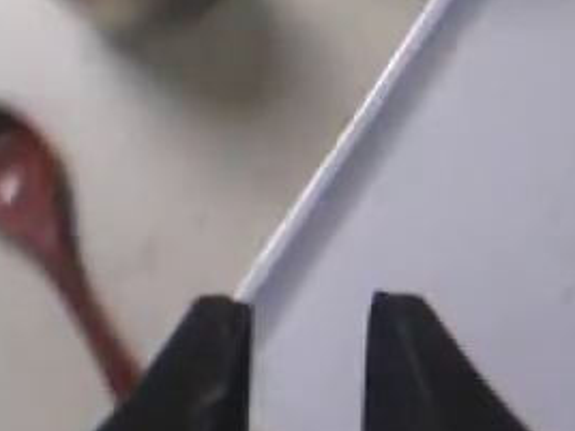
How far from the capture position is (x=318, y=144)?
403 mm

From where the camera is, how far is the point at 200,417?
0.091m

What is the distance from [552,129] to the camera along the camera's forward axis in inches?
15.47

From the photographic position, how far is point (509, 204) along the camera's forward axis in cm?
38.7

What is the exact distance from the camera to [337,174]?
15.62 inches

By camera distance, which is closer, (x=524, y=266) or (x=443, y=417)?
(x=443, y=417)

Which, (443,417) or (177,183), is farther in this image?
(177,183)

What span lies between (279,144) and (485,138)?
0.257 ft

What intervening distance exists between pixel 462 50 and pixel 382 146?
0.050 meters

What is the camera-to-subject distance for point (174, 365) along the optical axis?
0.099 m

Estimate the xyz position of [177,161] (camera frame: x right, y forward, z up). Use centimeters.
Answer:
(-4.2, 40.8, 2.1)

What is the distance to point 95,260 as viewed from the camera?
1.318 feet

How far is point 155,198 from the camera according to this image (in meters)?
0.405

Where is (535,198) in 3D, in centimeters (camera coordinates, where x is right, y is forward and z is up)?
(9.1, 38.7, 0.6)

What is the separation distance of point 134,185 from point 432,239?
0.115 meters

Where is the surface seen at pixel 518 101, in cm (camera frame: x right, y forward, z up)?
(8.8, 39.8, 4.3)

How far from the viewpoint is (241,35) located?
1.374ft

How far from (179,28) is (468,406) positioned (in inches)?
13.52
